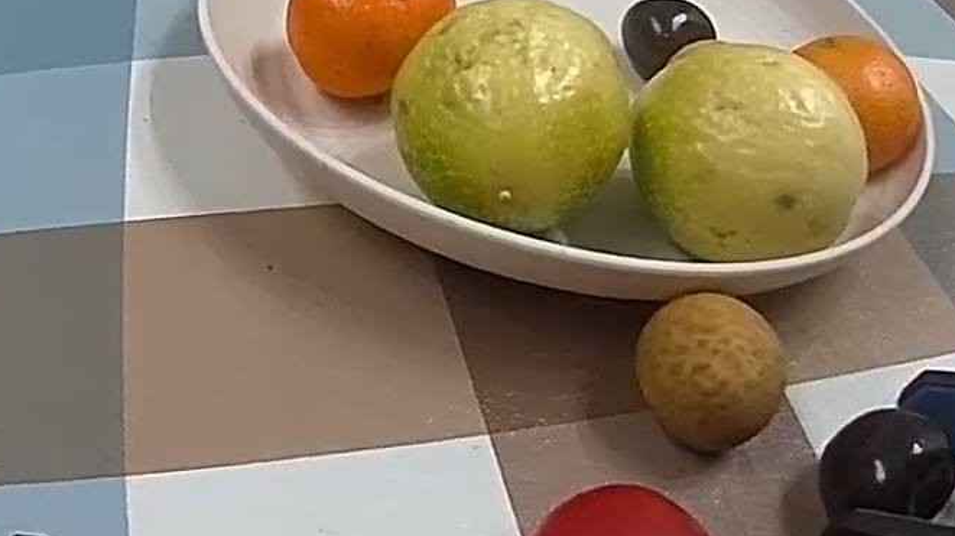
Prompt: From which side should air be blown at the brown round fruit at [711, 366] to move it toward the photo's middle, left or right?
Response: right

Prompt: To hide the brown round fruit at [711, 366], which half of the photo should you cover, the right or left?
Response: right

